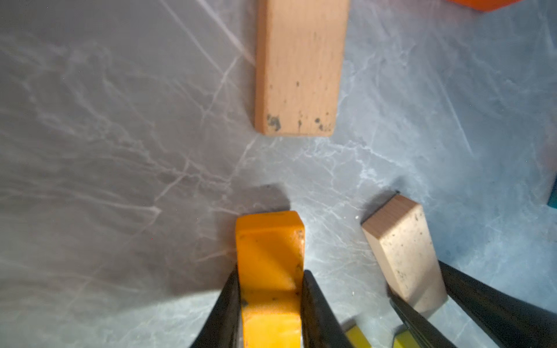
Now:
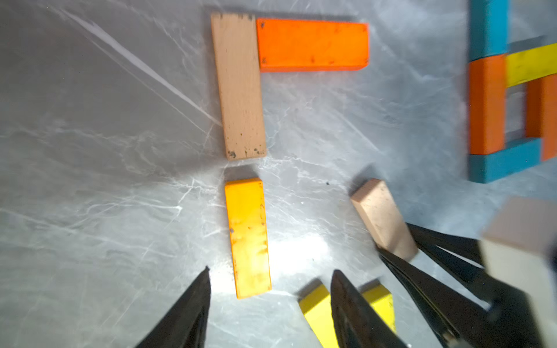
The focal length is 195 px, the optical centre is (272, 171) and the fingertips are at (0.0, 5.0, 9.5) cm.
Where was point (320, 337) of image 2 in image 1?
out of view
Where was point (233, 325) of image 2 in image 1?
out of view
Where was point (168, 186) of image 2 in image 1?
[135, 168]
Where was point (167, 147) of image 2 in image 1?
[139, 87]
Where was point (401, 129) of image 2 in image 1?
[506, 124]
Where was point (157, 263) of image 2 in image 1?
[107, 301]
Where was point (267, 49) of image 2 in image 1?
out of view
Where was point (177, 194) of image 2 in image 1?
[153, 185]
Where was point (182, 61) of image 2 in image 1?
out of view
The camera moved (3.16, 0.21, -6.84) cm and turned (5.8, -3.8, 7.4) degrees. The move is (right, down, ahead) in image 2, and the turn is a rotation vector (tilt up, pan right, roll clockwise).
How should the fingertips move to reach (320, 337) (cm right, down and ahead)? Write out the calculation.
Match in image 1: out of view, so can't triangulate
Estimated depth ≈ 17.8 cm
Right of the camera ≈ 4.4 cm
Down from the camera ≈ 14.2 cm
From the fingertips = (right, down, depth) − fingertips = (4.4, 14.2, 17.8) − (0.0, 5.0, 9.5) = (4.4, 9.2, 8.3) cm
Between the fingers? no
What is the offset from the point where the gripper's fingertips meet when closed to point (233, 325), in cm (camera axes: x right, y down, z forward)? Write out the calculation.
Match in image 1: out of view, so can't triangulate
Estimated depth ≈ 17.1 cm
Right of the camera ≈ -3.4 cm
Down from the camera ≈ 12.7 cm
From the fingertips = (right, down, depth) − fingertips = (-3.4, 12.7, 17.1) − (0.0, 5.0, 9.5) = (-3.4, 7.7, 7.6) cm
Between the fingers? no
